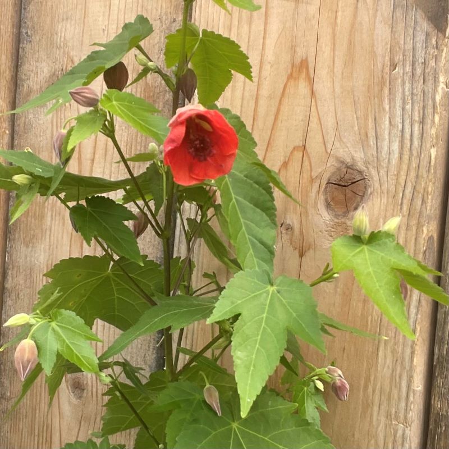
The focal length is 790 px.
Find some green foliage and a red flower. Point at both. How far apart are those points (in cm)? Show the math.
Green foliage: at (265, 325), depth ≈ 51.3 cm
Red flower: at (199, 145), depth ≈ 53.8 cm
Difference in the image plane ≈ 12.7 cm
Depth difference = 53.8 - 51.3 = 2.5 cm
Total distance = sqrt(difference in the image plane^2 + depth difference^2) = sqrt(12.7^2 + 2.5^2) = 12.9 cm
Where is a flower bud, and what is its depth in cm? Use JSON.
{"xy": [26, 357], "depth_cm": 53.7}
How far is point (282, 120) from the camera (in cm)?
72.3
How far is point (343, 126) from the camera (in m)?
0.703
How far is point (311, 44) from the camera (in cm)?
71.3
